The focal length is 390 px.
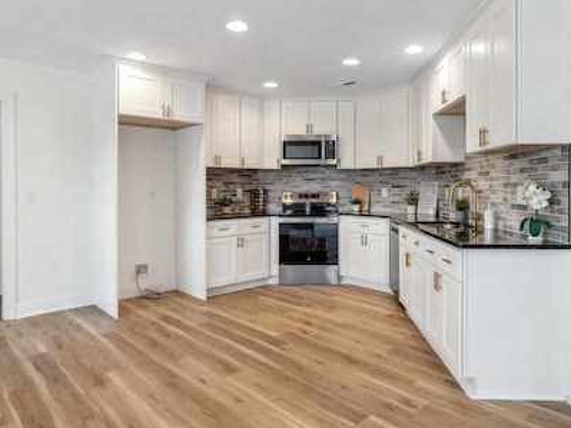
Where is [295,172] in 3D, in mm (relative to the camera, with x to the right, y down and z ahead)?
(154, -601, 5546)

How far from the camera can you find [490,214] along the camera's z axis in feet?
10.1

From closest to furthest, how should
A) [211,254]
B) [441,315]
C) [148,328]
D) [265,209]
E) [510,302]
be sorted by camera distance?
[510,302] → [441,315] → [148,328] → [211,254] → [265,209]

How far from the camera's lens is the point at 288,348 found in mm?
3131

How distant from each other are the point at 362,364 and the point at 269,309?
1467 mm

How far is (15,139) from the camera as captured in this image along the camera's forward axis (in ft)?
12.8

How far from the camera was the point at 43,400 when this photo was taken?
249cm

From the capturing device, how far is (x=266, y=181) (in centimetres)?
560

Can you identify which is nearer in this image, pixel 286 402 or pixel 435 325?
pixel 286 402

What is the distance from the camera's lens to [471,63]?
2703 mm

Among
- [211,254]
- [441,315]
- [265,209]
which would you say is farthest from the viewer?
[265,209]

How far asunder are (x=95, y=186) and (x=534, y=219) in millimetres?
4062

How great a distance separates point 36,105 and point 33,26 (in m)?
1.21

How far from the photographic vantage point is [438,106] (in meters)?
3.48

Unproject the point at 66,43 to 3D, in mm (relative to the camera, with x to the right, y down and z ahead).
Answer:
(-1839, -1446, 3338)

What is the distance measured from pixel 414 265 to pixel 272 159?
2.50 metres

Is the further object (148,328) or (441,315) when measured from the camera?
(148,328)

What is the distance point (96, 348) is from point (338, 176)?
11.6ft

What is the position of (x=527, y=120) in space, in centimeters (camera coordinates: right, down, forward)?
(141, -54, 218)

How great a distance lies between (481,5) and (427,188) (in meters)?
2.59

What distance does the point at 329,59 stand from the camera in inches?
142

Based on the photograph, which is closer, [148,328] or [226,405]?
[226,405]

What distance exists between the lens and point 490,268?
7.54 ft
